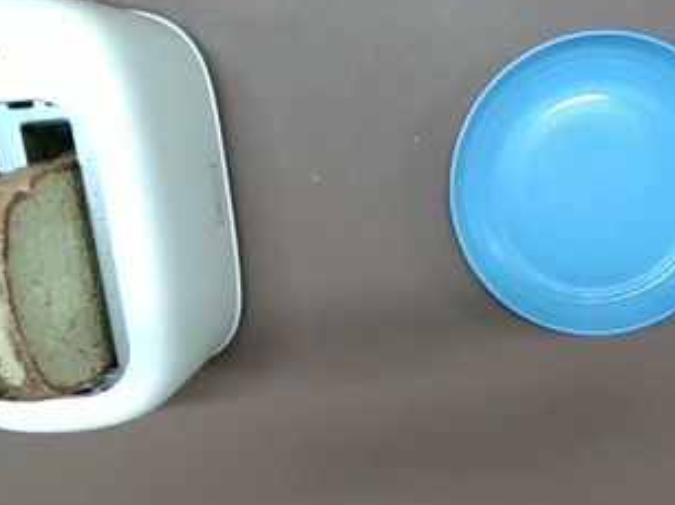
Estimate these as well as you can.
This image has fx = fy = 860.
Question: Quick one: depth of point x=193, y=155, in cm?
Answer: 52.1 centimetres.

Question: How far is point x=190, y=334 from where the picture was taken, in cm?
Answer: 49.7 centimetres.

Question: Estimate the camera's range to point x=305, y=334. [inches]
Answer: 24.2 inches.

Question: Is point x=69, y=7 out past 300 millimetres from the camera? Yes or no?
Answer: Yes.

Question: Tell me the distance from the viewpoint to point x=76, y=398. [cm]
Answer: 47.0 centimetres.

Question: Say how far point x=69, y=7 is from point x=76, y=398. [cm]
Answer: 19.6 centimetres.

